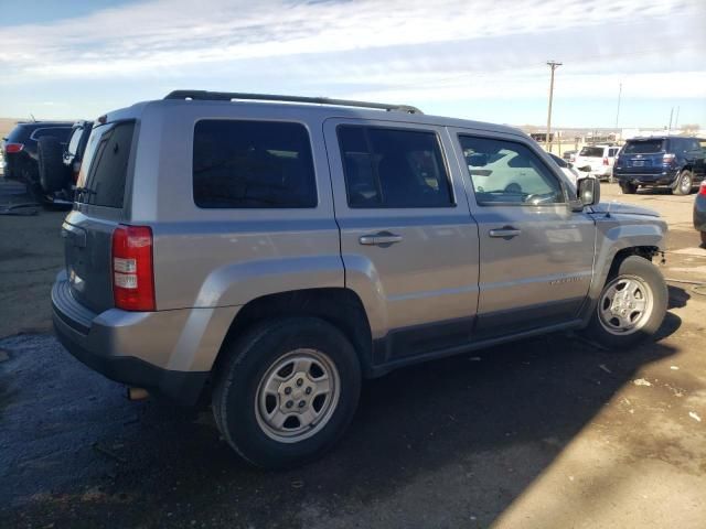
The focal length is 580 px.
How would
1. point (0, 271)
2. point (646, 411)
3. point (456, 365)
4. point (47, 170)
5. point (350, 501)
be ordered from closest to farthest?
point (350, 501)
point (646, 411)
point (456, 365)
point (47, 170)
point (0, 271)

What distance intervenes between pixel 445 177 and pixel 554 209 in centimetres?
99

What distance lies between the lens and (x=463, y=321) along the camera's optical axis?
377cm

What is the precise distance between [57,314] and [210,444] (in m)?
1.13

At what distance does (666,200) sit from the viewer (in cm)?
1794

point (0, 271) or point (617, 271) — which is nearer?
point (617, 271)

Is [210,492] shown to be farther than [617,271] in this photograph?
No

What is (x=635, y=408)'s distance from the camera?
3.87 metres

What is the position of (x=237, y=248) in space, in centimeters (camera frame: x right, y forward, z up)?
(-56, 282, 8)

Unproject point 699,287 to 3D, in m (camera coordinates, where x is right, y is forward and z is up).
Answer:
(4.16, 6.96, -0.27)

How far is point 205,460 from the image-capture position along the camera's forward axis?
3203mm

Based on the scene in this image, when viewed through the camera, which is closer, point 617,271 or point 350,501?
point 350,501

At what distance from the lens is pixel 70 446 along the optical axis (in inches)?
132

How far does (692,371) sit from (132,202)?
4190mm

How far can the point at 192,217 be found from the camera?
2.75 meters

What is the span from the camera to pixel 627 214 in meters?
4.72

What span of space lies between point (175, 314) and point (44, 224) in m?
9.99

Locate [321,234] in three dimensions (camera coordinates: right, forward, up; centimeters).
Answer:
(-17, 307, 16)

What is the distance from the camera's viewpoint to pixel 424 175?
3.62m

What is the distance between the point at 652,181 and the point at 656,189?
3.44 metres

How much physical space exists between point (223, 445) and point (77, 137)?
9292mm

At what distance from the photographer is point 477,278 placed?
12.2ft

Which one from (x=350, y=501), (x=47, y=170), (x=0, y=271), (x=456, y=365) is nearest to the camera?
(x=350, y=501)
